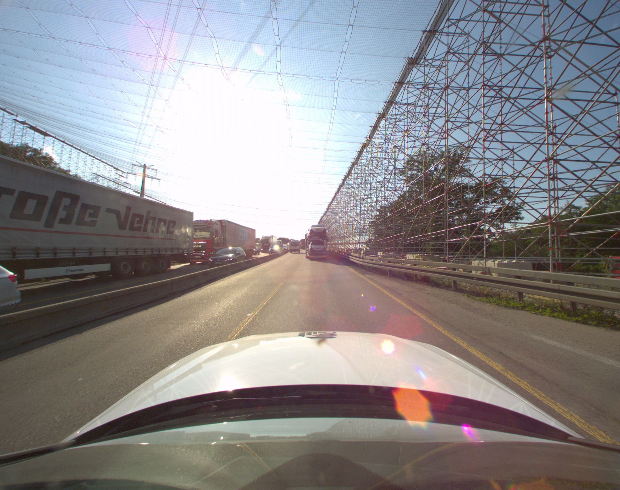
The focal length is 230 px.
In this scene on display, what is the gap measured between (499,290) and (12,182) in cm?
1494

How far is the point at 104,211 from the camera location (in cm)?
955

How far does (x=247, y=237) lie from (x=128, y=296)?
993 inches

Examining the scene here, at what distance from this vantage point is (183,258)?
50.7 feet

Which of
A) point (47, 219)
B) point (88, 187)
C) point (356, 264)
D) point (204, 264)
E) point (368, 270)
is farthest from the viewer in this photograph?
point (204, 264)

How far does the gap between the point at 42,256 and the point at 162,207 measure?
630 cm

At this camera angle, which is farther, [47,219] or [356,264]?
[356,264]

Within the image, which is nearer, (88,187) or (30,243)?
(30,243)

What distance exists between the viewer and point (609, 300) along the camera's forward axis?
4.15m

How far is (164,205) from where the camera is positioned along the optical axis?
13.4 meters

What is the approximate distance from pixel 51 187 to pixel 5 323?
6.57m

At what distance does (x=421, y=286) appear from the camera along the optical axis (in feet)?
27.2

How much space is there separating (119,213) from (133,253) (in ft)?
6.30

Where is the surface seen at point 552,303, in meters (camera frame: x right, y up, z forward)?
(5.46, -1.35, 5.33)

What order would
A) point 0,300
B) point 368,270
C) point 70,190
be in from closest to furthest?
point 0,300
point 70,190
point 368,270

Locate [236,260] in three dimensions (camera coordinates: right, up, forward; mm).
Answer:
(-5555, -1173, 16514)

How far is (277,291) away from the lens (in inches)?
306

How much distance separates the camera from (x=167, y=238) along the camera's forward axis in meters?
13.6

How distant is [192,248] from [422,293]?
15172 mm

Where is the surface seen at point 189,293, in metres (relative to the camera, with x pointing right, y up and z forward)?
(-4.11, -1.61, 7.62)

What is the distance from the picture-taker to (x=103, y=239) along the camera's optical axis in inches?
372

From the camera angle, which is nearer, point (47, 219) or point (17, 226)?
point (17, 226)

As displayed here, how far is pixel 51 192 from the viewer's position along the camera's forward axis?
25.1 feet
